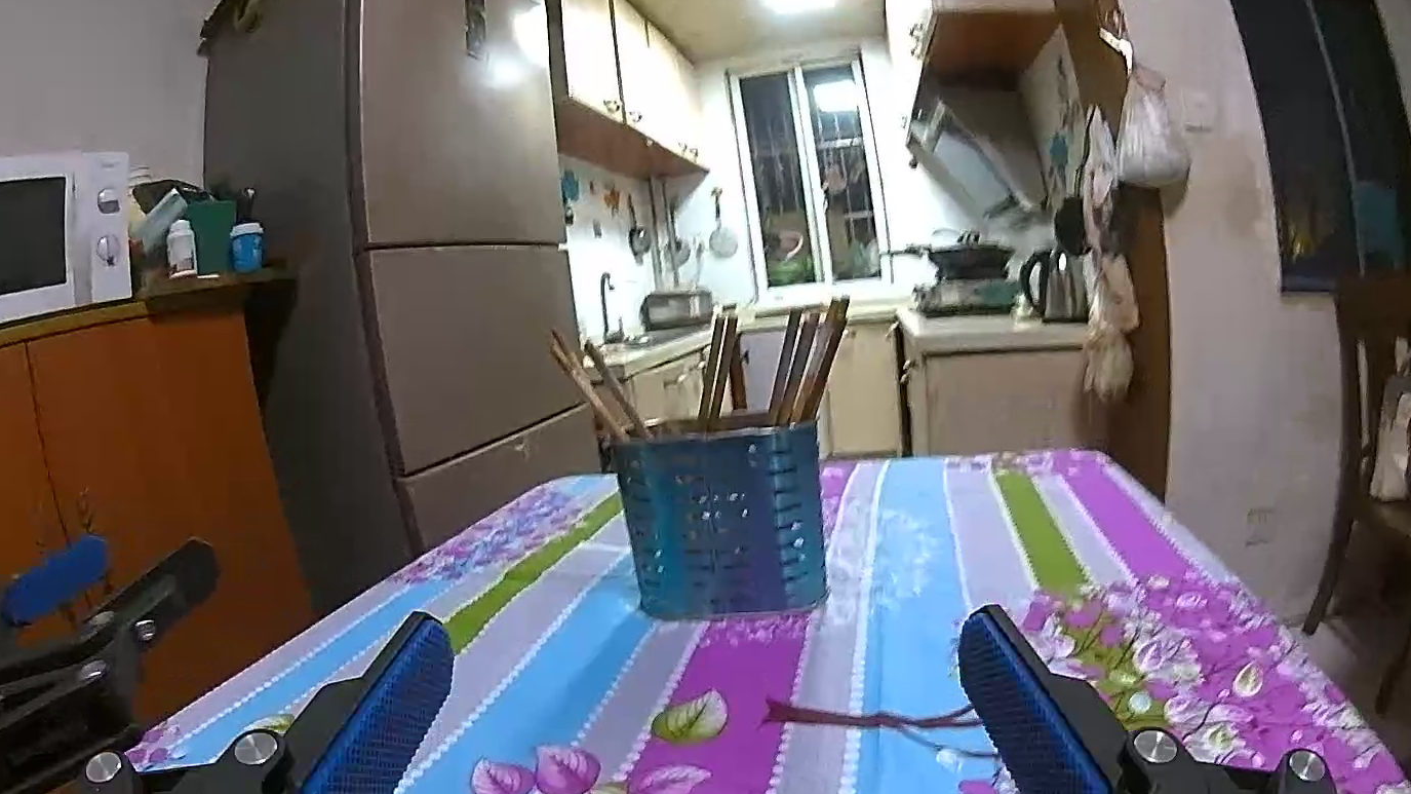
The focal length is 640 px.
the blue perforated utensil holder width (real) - 14.1 cm
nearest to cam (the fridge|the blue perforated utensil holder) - the blue perforated utensil holder
